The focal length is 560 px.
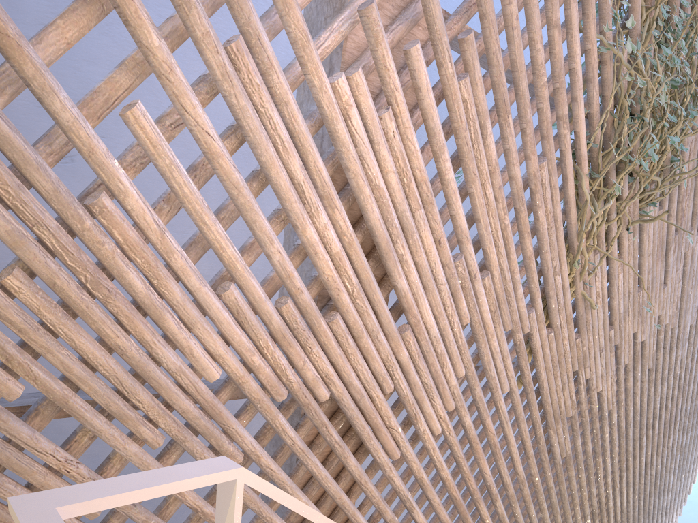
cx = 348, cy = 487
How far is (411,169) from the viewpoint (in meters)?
1.18

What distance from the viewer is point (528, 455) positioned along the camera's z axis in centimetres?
217

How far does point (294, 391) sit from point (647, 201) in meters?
1.69

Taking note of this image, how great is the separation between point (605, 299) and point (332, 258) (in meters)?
1.43

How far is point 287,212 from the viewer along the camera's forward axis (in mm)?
1006

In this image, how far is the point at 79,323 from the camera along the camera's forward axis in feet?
7.49

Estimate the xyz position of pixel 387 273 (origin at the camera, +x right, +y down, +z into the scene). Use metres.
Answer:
(0.09, -0.48, 1.26)

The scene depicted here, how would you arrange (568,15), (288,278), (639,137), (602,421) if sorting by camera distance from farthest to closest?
(602,421) → (639,137) → (568,15) → (288,278)

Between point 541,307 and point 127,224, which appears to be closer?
point 127,224

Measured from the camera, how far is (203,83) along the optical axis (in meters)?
0.87

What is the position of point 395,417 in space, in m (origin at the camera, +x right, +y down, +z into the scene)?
(0.13, -0.19, 1.54)

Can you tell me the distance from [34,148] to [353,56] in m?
0.65

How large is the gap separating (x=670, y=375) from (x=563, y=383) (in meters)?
1.45

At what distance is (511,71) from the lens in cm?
129

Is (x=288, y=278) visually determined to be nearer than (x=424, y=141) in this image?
Yes

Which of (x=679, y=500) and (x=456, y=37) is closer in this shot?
(x=456, y=37)

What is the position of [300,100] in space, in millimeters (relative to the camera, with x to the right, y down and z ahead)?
(-99, -789, 1145)

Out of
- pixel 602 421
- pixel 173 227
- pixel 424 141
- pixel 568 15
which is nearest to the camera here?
pixel 568 15

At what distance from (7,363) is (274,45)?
2285mm

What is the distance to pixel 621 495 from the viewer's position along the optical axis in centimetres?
344

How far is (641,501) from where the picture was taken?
3832mm

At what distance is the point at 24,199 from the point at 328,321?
59 cm

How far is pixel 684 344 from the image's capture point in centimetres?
309
